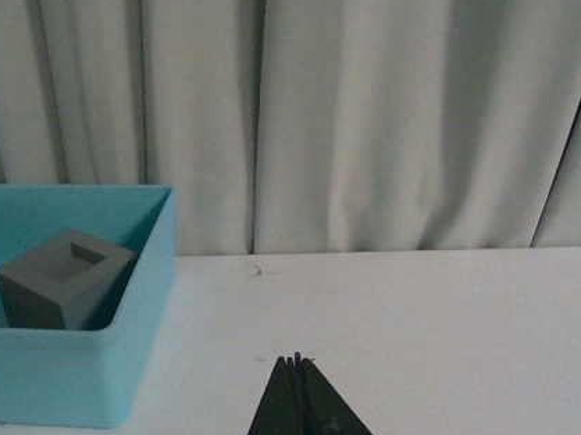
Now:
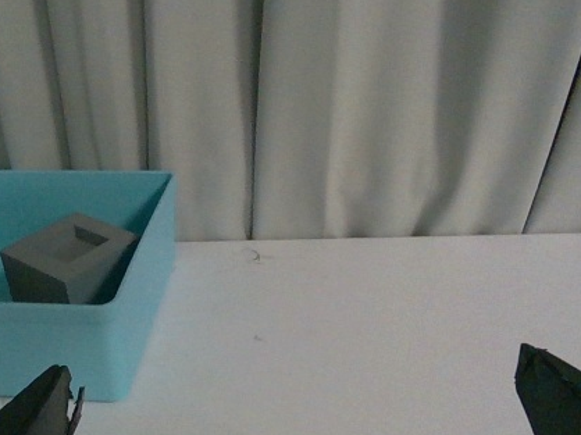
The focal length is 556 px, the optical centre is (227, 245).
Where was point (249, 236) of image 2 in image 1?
[250, 251]
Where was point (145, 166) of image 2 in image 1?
[143, 179]
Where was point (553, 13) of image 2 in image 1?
[564, 22]
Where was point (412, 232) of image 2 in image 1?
[417, 246]
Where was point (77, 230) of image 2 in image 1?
[73, 247]
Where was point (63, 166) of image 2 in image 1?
[59, 179]
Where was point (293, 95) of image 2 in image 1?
[296, 107]
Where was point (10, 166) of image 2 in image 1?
[5, 179]
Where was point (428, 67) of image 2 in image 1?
[434, 78]
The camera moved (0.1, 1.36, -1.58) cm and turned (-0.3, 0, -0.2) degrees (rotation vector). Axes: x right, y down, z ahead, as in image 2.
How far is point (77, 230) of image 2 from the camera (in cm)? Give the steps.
Same point in image 1: (73, 247)
Lens distortion: small
Corrected for the turn = (73, 247) rotated by (0.3, 0, 0.2) degrees = (73, 244)
Disparity in y = 244 - 230 = 14 px
Pixels from centre = 244 - 245 = -1 px
Depth = (focal length × move down - pixels from centre × move ahead) / disparity = (556 × 1.36 - (-1) × (-1.58)) / 14 = (756.16 - 1.58) / 14 = 754.58 / 14 = 53.9 cm
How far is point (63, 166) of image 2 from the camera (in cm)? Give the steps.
Same point in image 1: (59, 179)
Lens distortion: small
Corrected for the turn = (59, 179) rotated by (0.3, 0, 0.2) degrees = (59, 175)
Disparity in y = 175 - 166 = 9 px, too small to triangulate
Depth ≈ 62.2 cm
